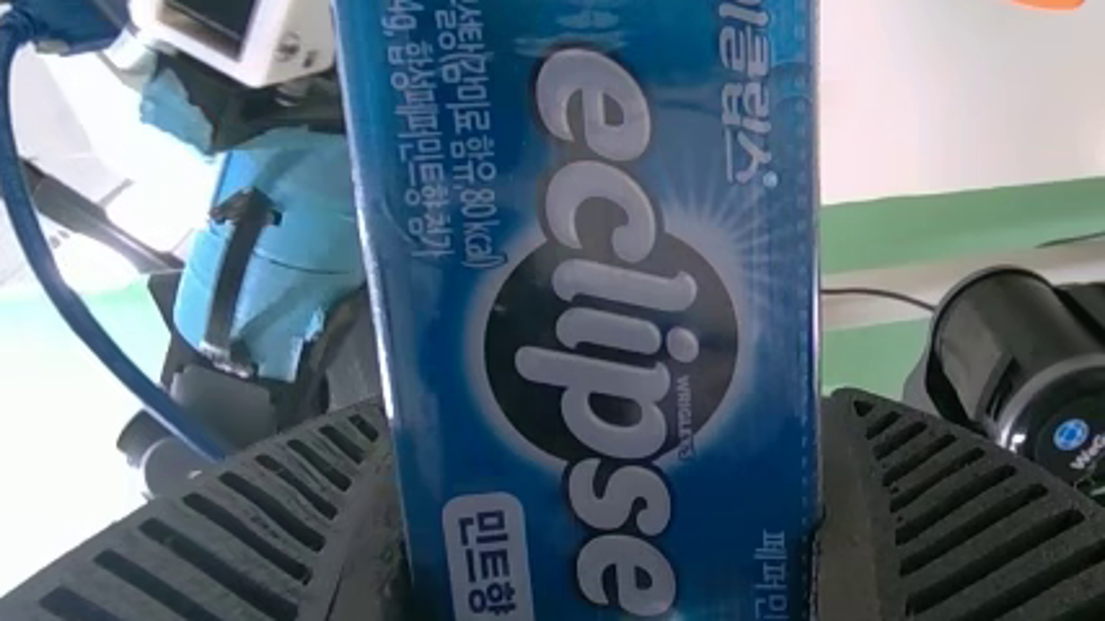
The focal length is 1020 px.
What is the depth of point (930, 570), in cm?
8.5
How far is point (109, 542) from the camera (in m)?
0.083
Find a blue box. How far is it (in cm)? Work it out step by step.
Position in the image: (583, 78)
Edge pixels: (380, 338), (812, 334)
Size in the image = sqrt((812 - 380)^2 + (338 - 334)^2) = 432 px
True size: about 3.5 cm
Depth = focal length * true size / size in the image = 1020 * 3.5 / 432 = 8.3 cm
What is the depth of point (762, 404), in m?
0.087
